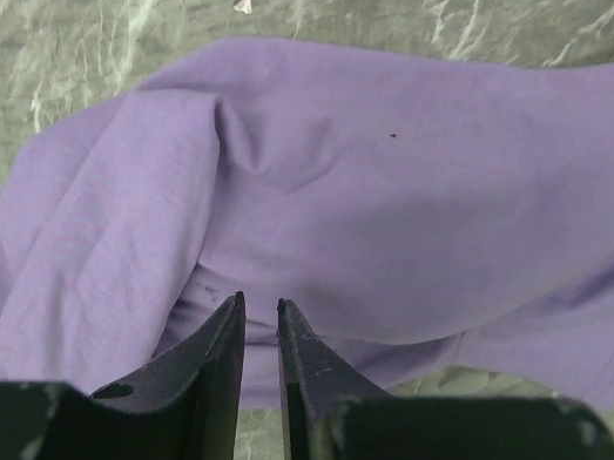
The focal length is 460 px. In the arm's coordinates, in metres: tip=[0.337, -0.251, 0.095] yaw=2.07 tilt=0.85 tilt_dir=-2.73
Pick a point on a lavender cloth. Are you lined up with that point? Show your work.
Lavender cloth: pixel (457, 211)
Going straight down, the gripper lands at: (254, 288)
Offset right in the image ≈ 0.088 m
Offset up in the image ≈ 0.034 m
Image right, in the arm's axes = (cos(yaw), sin(yaw)) = (cos(2.07), sin(2.07)) = (-0.479, 0.878)
Image up, in the arm's axes = (-sin(yaw), cos(yaw)) = (-0.878, -0.479)
Move = offset right × image right + offset up × image up = 0.088 × (-0.479, 0.878) + 0.034 × (-0.878, -0.479) = (-0.072, 0.061) m
Target = tip + move = (0.337, -0.251) + (-0.072, 0.061) = (0.265, -0.190) m
Length of the move = √((-0.072)² + 0.061²) = 0.094 m
Lined up (within 0.02 m)? 0.094 ≥ 0.02, so no
